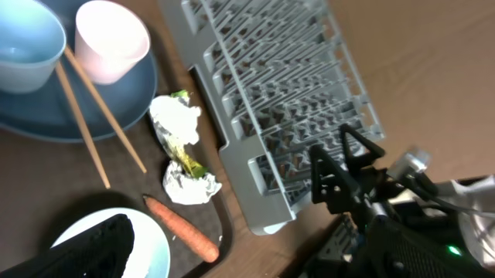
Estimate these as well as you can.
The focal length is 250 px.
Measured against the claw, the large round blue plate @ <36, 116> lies left.
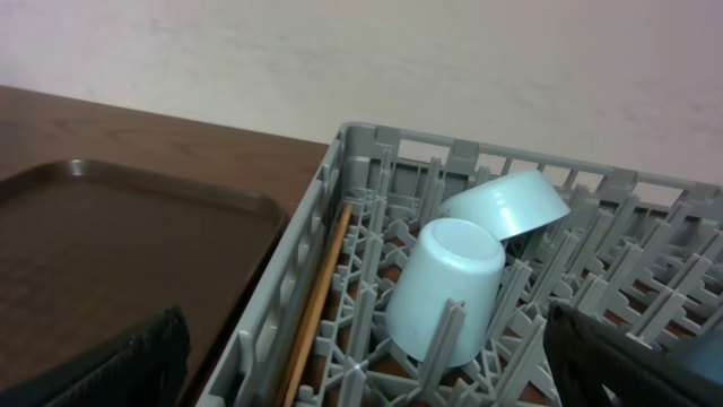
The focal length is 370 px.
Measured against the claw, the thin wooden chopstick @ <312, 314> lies left.
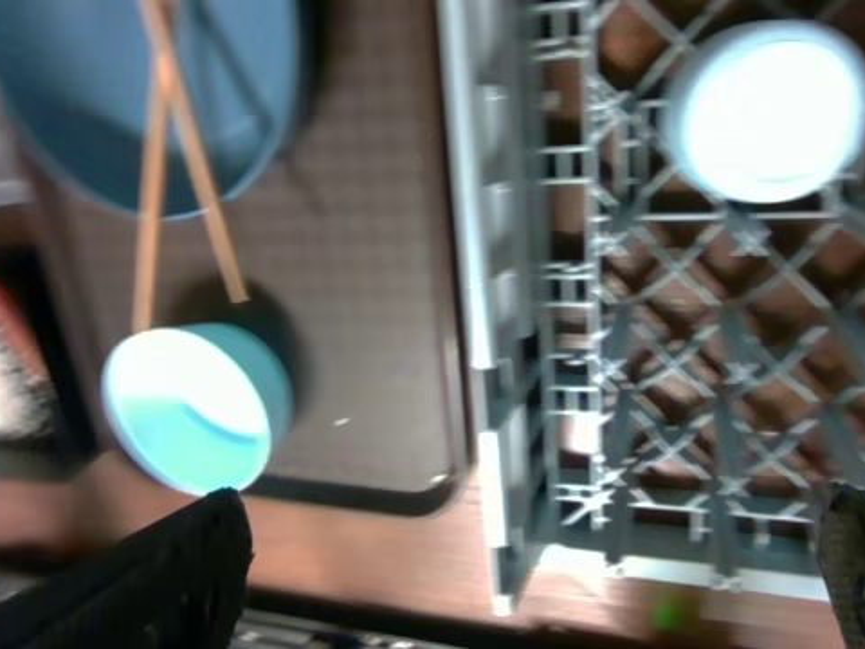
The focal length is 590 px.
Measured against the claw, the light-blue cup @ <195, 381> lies left.
